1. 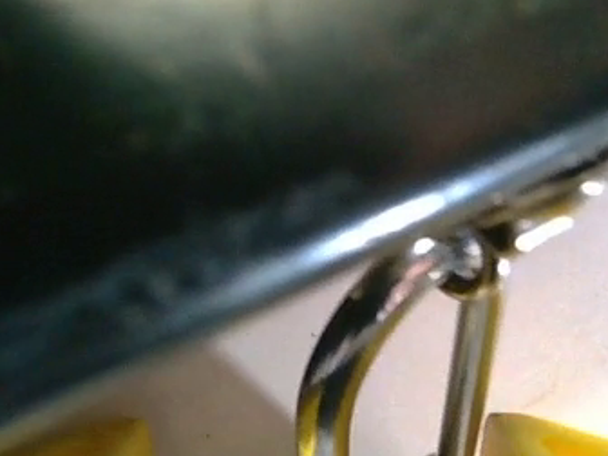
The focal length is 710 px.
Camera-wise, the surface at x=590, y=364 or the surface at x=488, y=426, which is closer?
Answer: the surface at x=488, y=426
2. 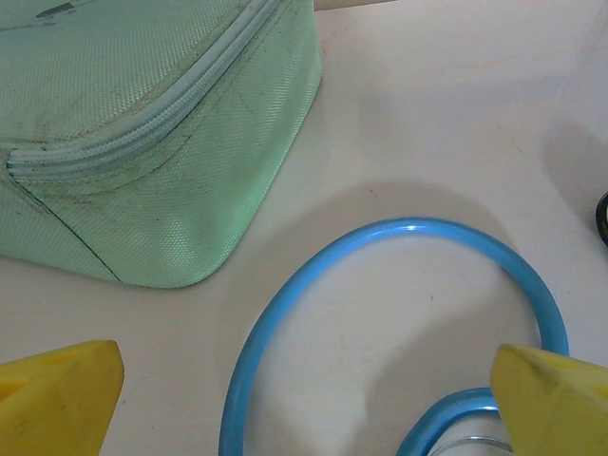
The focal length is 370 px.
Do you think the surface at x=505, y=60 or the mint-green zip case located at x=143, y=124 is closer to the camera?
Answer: the mint-green zip case located at x=143, y=124
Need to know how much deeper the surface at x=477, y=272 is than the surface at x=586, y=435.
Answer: 104 millimetres
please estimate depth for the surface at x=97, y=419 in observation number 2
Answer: 86 millimetres
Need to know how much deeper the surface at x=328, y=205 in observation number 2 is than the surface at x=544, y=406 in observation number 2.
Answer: 131 millimetres
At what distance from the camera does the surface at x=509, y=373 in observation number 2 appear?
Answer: 87 millimetres
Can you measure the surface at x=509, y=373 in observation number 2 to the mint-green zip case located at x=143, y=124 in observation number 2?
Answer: 126 millimetres
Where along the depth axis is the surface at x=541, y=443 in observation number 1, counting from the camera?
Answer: 82 millimetres
